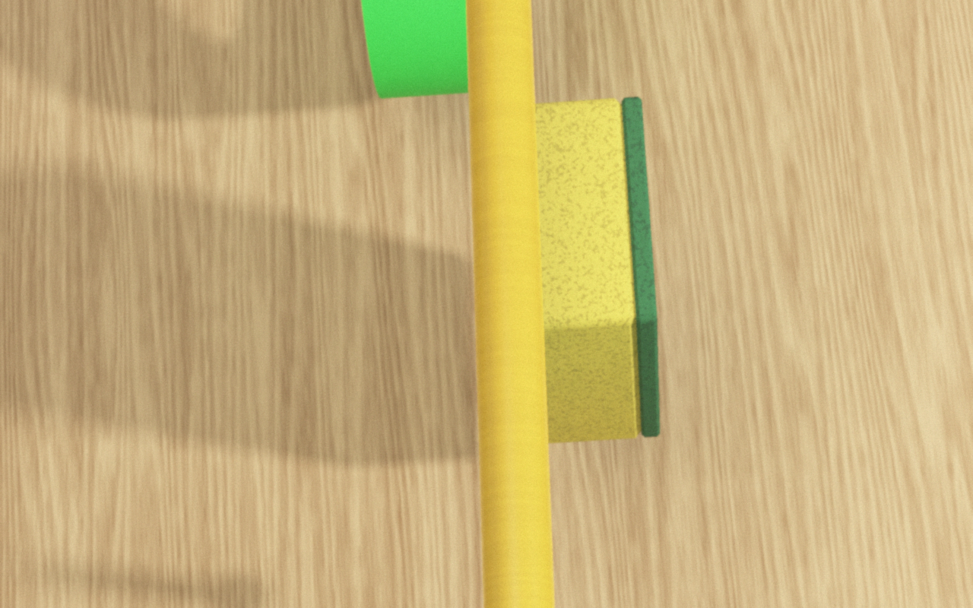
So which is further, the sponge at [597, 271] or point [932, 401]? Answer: point [932, 401]
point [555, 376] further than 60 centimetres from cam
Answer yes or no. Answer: yes
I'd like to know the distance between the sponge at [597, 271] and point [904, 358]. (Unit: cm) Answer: 19.6 centimetres
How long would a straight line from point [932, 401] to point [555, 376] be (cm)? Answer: 17.7 centimetres
